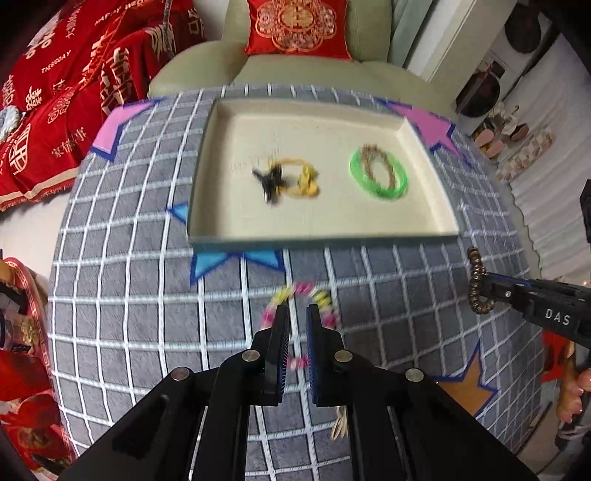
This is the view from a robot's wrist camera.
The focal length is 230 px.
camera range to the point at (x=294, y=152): 25.3 cm
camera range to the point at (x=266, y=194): 21.5 cm
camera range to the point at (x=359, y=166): 24.1 cm
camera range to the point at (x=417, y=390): 5.4 cm
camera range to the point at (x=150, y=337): 15.9 cm
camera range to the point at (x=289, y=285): 19.8 cm
